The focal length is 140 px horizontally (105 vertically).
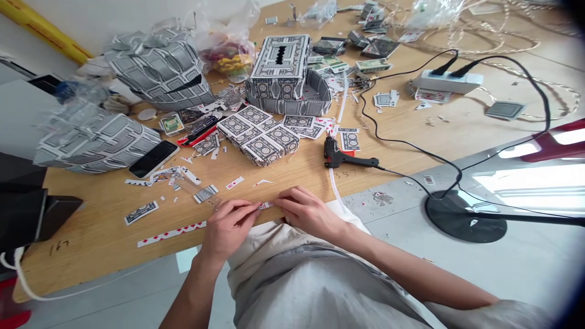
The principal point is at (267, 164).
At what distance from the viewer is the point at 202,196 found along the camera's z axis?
1.138 ft

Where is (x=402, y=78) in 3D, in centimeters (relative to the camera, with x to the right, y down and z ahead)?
(40.3, -34.0, 42.7)

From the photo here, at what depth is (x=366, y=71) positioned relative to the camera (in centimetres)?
44.7

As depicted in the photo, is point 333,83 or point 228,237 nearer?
point 228,237

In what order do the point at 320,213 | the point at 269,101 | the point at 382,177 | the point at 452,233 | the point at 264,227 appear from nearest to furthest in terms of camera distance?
the point at 320,213, the point at 382,177, the point at 269,101, the point at 264,227, the point at 452,233

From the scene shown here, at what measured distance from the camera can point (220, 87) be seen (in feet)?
1.709

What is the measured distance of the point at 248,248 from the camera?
39.4 centimetres

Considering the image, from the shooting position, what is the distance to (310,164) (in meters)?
0.349

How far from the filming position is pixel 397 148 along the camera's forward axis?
0.342m

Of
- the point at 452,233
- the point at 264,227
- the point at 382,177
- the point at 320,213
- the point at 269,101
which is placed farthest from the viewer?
the point at 452,233

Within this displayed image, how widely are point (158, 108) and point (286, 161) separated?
1.597 feet

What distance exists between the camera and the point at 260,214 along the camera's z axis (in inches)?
12.21

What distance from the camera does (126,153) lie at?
380mm

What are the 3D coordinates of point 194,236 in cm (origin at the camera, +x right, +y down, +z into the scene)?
(-16.1, 21.3, 31.6)

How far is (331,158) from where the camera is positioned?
324 millimetres

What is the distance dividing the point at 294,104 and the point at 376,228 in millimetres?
1118

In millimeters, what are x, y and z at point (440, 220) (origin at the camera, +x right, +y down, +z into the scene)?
(1089, 475, 899)

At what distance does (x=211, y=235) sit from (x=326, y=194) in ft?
0.812

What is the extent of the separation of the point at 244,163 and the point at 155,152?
327 millimetres

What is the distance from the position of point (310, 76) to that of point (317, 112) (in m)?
0.170

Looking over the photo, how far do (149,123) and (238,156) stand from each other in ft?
1.233

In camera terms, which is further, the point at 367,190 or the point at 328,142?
the point at 367,190
